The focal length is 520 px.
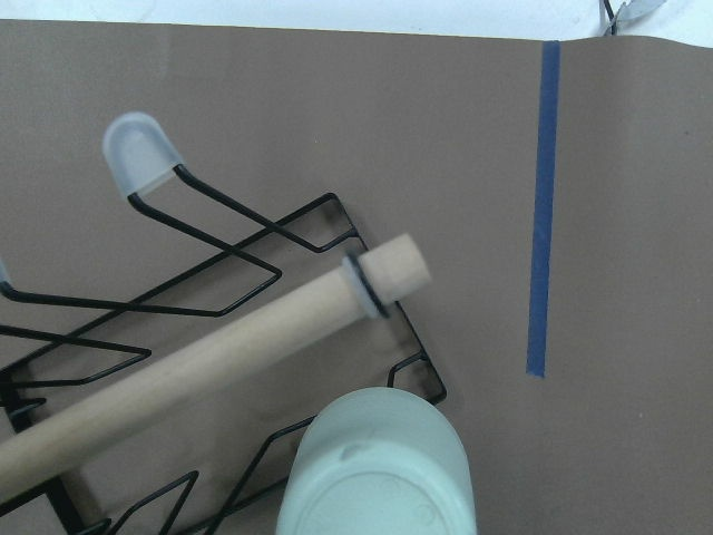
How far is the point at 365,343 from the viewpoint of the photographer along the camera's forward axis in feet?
0.98

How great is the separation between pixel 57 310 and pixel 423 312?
0.22 m

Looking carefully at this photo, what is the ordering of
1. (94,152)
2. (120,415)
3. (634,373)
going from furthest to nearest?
(94,152)
(634,373)
(120,415)

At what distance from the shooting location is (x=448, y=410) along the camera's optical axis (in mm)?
295

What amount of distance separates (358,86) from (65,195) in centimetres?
19.2

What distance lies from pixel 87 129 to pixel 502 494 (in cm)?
32.9

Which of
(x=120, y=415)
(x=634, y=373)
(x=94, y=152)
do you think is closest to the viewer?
(x=120, y=415)

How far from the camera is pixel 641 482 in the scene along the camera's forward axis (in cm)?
28.5

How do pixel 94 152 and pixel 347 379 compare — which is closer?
pixel 347 379

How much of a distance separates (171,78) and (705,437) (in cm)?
37.4

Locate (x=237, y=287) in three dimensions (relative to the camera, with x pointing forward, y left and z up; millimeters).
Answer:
(307, 71, -10)

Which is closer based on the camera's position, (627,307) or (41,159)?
(627,307)

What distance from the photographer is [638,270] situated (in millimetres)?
293

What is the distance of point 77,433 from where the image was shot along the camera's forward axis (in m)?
0.12

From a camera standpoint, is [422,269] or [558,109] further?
[558,109]

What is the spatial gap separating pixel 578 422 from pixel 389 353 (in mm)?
112

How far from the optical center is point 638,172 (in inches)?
11.64

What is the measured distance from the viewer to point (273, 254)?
0.31 metres

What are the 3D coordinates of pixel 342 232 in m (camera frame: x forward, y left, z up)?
(0.306, 0.009, 0.023)

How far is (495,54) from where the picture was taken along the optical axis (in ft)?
1.01

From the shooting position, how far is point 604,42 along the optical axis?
299mm

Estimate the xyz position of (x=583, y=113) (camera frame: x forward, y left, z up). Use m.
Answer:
(0.300, -0.131, 0.091)

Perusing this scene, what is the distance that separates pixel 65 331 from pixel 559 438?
0.972ft
